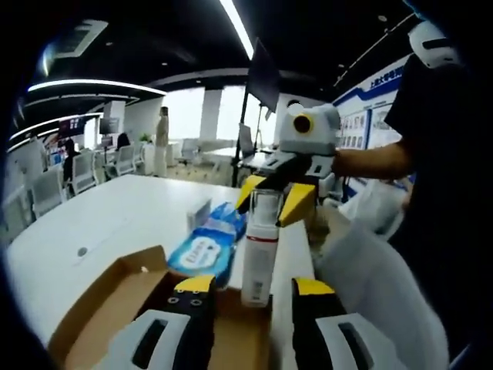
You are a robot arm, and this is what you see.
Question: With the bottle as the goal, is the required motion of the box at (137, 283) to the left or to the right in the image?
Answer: right

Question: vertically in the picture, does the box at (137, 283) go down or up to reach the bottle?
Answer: up

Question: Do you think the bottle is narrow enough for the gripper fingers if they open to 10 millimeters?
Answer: No

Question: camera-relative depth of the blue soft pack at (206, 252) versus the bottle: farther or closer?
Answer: farther

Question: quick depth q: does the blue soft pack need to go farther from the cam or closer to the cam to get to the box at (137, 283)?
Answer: closer

